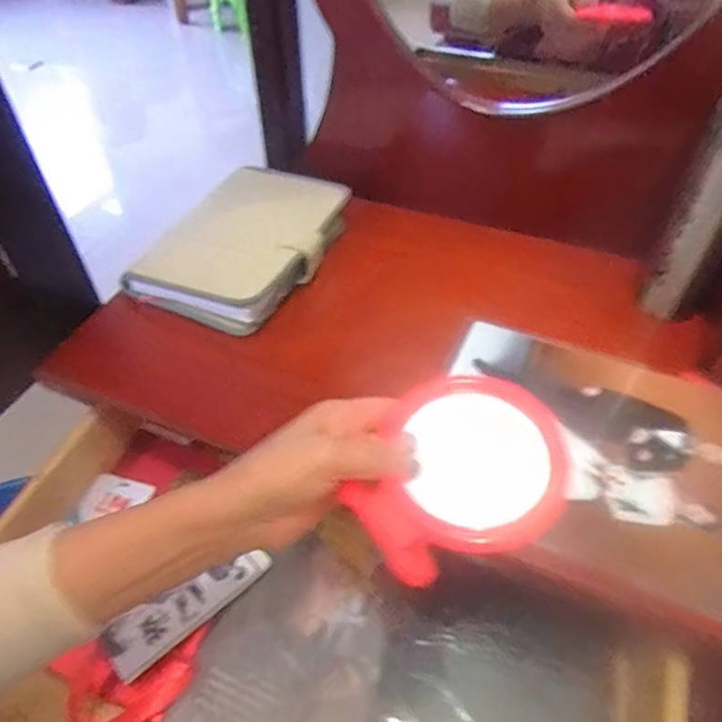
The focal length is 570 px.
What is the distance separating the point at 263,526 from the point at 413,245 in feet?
1.226

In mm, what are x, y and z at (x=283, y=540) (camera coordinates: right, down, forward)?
(-44, 100, 322)

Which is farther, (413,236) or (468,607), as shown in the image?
(413,236)

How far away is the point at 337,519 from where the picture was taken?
54.1cm

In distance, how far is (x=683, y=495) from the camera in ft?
1.460

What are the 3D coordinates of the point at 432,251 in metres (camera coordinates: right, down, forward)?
(0.076, -0.117, 0.604)

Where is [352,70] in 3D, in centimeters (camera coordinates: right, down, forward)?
(-1.0, -32.1, 61.6)

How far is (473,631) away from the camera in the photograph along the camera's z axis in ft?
1.570

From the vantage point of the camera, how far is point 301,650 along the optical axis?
490 millimetres

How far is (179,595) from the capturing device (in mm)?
500

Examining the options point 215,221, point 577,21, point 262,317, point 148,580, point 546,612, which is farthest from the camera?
point 577,21

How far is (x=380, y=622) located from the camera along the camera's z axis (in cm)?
49.6

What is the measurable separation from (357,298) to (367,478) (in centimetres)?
30.5

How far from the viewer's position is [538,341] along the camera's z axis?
54.5cm

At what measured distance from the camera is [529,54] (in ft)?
3.498

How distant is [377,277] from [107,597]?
0.388m

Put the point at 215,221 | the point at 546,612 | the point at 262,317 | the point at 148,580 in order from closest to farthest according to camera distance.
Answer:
the point at 148,580, the point at 546,612, the point at 262,317, the point at 215,221

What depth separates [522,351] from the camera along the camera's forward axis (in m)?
0.538

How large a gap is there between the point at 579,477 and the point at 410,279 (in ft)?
0.853

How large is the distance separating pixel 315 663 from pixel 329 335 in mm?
297

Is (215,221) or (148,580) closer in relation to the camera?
(148,580)

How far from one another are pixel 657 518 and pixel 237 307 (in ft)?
1.287

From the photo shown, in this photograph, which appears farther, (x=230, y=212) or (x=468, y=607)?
(x=230, y=212)
